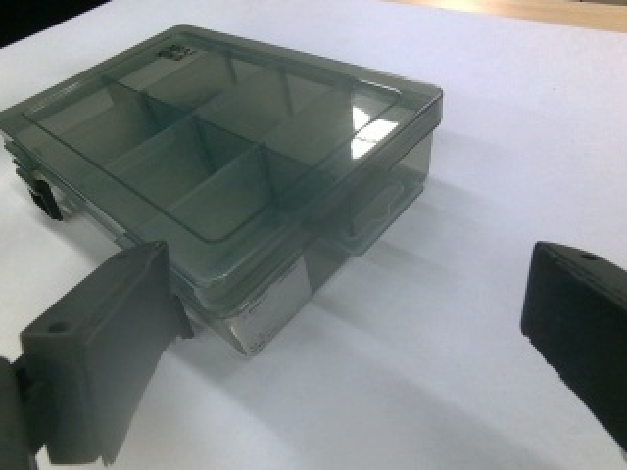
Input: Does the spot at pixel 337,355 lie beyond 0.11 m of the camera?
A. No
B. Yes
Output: B
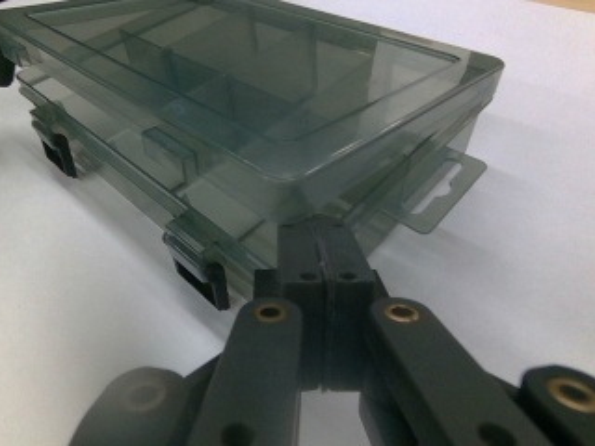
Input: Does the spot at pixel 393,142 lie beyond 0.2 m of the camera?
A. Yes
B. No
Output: B
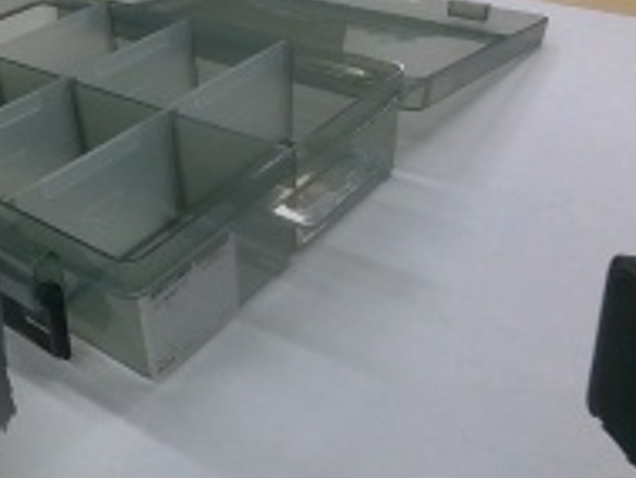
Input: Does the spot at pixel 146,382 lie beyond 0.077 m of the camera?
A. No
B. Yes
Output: B
